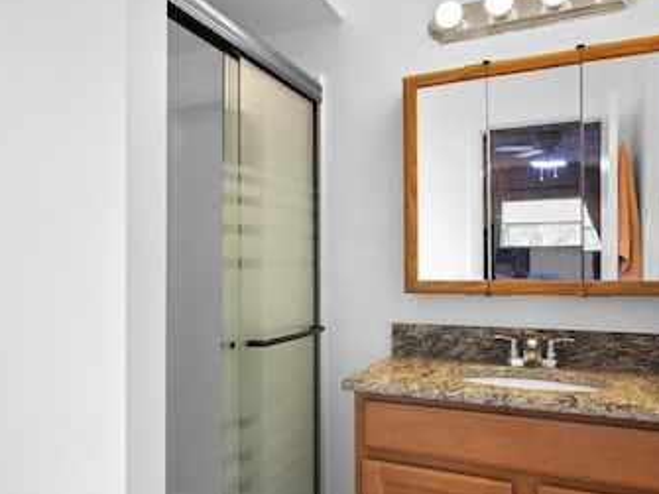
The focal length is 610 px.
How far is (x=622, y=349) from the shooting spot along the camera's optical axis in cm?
210

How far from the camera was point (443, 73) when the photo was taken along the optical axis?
227 cm

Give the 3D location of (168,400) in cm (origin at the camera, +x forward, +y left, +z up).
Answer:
(148, 40, -38)

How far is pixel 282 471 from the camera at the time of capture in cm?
206

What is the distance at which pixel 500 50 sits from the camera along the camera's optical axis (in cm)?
228

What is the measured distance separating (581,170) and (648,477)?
96 centimetres

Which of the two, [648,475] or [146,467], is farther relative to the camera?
[648,475]

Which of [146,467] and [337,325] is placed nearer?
[146,467]

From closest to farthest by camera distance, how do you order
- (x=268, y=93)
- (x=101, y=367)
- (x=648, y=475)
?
(x=101, y=367) < (x=648, y=475) < (x=268, y=93)

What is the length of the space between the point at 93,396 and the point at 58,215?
1.16ft

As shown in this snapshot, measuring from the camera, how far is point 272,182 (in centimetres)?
201

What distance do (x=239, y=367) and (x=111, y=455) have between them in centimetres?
72

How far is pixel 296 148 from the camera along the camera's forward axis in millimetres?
2231

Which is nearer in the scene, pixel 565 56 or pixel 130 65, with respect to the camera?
pixel 130 65

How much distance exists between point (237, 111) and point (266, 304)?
60cm

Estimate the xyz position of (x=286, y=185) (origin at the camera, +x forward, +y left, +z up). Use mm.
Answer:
(2130, 157, 209)

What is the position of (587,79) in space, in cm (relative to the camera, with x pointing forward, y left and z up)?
(214, -78, 52)

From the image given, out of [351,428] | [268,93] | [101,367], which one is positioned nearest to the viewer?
[101,367]

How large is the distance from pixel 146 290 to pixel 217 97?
0.74 metres

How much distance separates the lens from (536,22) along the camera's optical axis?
2.22 meters

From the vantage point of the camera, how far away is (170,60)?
4.82 feet

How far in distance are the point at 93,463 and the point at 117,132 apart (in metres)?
0.61

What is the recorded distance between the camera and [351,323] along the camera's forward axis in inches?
94.3
